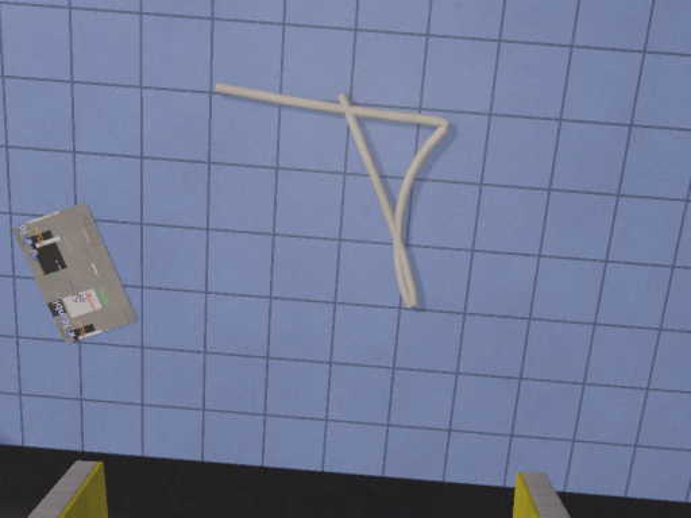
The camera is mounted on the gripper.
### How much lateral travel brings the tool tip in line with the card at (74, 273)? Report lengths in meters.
0.179 meters left, more or less.

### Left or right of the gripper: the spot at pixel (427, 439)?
The answer is right.

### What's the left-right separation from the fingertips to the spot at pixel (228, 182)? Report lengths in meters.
Just about 0.073 meters left.

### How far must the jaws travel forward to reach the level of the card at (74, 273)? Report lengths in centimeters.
Still 28.6 centimeters.

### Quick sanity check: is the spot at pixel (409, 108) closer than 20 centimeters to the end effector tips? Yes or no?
no

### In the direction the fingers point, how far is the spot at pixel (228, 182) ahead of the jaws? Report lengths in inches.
11.2 inches or so.

